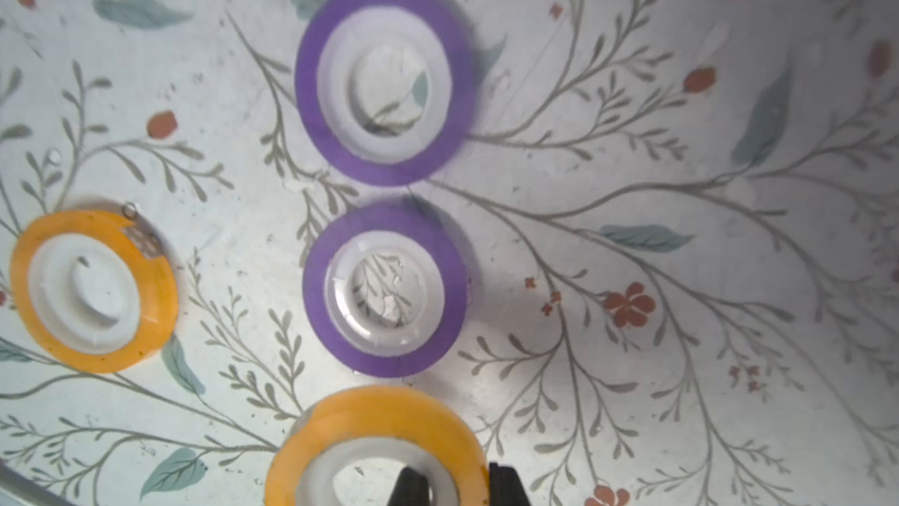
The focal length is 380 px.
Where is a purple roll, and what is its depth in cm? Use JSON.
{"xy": [380, 12], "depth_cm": 11.2}
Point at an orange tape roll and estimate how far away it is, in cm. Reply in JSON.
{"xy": [93, 277], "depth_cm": 14.0}
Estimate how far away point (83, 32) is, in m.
0.12
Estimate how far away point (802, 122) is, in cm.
11.5
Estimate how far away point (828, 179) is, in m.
0.12
